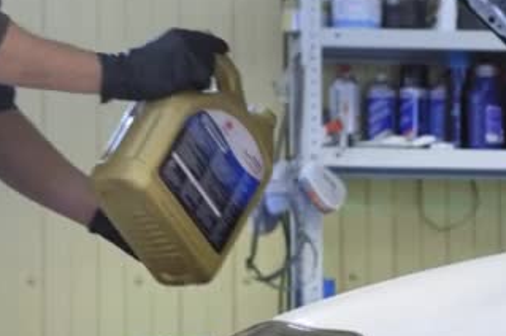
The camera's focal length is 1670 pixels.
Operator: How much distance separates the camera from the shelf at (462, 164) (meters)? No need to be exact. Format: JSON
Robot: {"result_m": 3.5}
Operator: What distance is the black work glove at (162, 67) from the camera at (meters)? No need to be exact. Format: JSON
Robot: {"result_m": 2.6}
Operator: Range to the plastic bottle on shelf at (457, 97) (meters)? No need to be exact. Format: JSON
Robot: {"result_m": 3.7}
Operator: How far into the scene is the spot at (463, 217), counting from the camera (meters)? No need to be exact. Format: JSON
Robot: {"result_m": 4.0}
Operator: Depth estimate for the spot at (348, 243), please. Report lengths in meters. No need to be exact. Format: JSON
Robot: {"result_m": 4.0}
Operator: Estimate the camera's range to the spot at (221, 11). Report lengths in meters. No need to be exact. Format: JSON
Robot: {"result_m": 3.9}
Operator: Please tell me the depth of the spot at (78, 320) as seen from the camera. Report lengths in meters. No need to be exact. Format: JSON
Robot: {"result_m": 3.9}
